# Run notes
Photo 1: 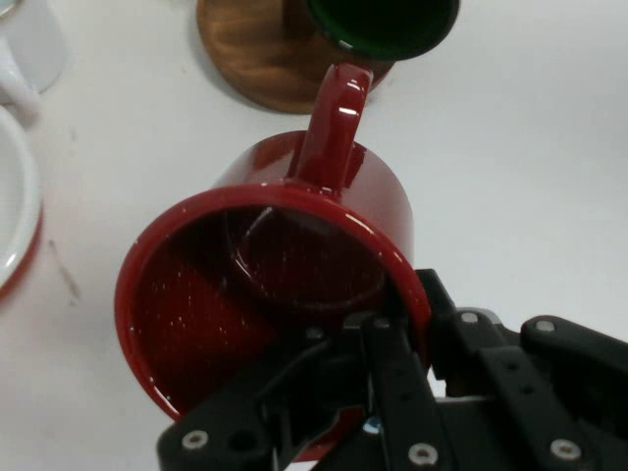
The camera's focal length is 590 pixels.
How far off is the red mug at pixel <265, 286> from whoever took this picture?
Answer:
About 23.9 centimetres
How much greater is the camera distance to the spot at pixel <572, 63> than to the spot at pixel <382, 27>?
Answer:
About 10.4 centimetres
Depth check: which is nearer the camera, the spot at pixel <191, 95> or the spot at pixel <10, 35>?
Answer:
The spot at pixel <10, 35>
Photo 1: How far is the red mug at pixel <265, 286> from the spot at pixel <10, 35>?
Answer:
About 21.8 centimetres
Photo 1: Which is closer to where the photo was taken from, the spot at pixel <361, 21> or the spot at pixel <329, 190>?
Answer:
The spot at pixel <329, 190>
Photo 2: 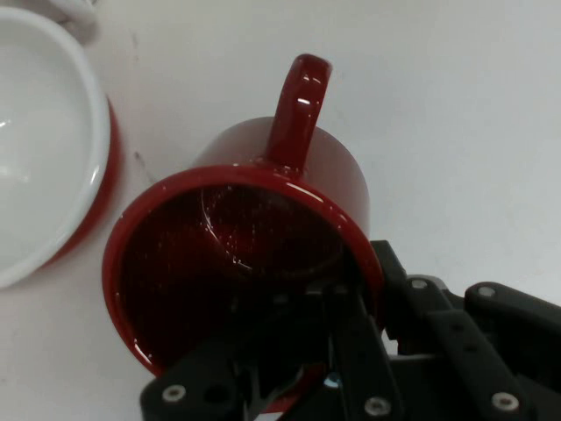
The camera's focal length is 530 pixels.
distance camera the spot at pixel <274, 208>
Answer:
About 22.8 centimetres
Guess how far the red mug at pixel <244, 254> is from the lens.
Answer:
About 23.8 centimetres
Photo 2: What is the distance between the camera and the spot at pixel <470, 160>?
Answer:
About 26.4 centimetres
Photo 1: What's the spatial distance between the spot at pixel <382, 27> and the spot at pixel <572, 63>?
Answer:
About 17.8 centimetres
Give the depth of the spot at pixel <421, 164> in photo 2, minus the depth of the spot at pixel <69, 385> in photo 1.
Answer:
-4.5 centimetres
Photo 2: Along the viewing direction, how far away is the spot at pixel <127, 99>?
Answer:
About 30.2 centimetres
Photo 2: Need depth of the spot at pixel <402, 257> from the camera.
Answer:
About 26.0 centimetres
